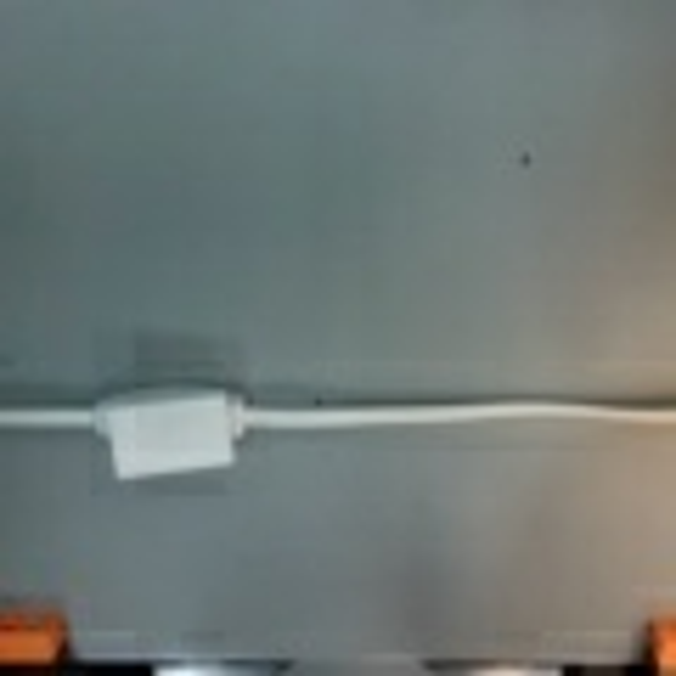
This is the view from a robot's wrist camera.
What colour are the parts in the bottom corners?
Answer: The parts in the bottom corners are orange.
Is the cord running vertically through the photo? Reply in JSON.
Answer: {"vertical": false, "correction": "The cord runs horizontally across the photo."}
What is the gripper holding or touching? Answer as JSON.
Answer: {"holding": null, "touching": null}
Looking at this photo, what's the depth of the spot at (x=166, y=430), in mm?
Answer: 322mm
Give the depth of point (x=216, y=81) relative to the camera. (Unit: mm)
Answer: 298mm
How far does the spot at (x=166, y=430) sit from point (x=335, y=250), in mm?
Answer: 93mm
